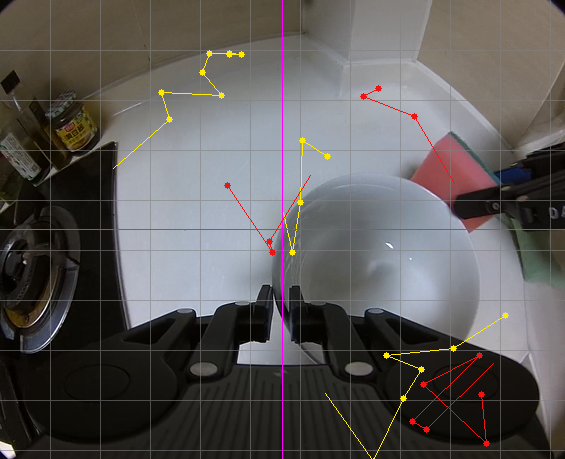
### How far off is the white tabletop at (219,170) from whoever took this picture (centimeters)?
30.6 cm.

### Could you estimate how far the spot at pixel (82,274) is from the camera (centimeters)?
23.6 cm.

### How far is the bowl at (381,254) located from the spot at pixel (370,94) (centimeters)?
30.8 cm.

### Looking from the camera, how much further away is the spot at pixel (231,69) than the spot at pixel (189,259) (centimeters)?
15.9 cm.

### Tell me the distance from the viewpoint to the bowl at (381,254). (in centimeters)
21.4 cm.

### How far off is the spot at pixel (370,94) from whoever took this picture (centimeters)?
38.4 cm.

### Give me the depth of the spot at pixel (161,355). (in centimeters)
6.3 cm.

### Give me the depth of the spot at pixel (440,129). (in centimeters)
35.0 cm.

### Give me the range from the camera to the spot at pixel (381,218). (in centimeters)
20.2 cm.

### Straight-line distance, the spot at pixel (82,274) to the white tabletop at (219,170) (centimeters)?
20.8 cm.

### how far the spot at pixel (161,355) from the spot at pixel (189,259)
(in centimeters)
19.8 cm.

